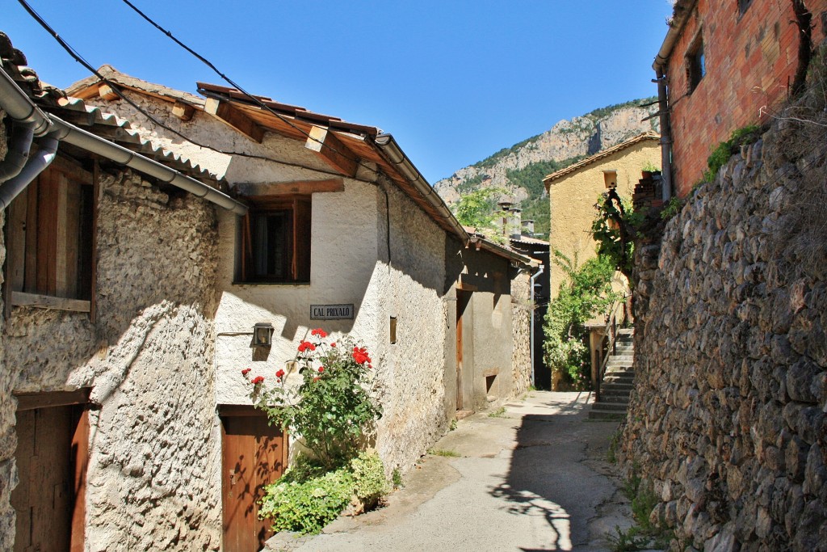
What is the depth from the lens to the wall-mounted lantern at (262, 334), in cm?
710.2
